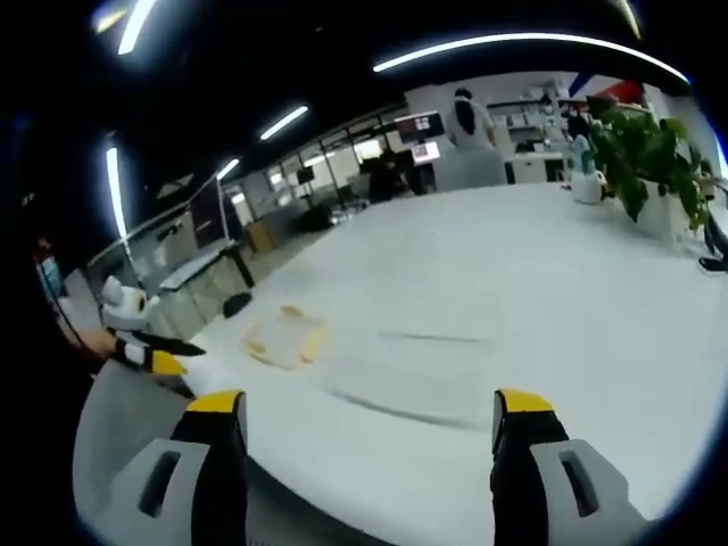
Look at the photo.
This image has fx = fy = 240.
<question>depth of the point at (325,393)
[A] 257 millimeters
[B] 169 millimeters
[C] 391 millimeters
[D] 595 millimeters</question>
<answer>A</answer>
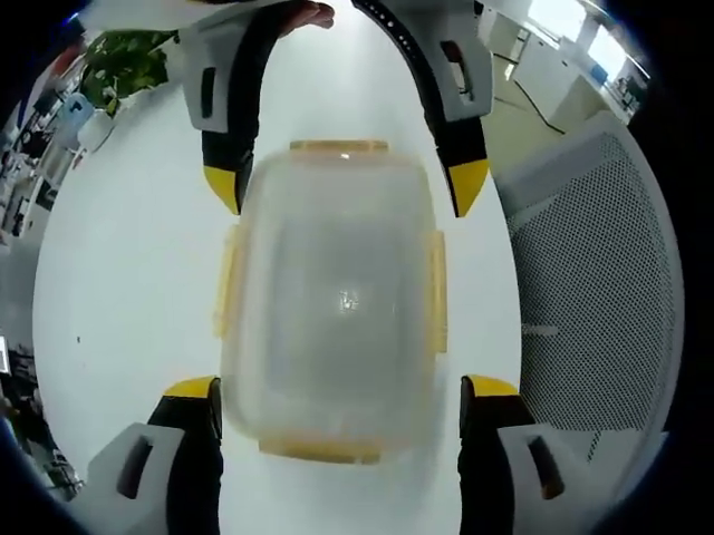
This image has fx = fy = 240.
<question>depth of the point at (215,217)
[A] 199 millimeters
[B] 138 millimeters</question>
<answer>A</answer>
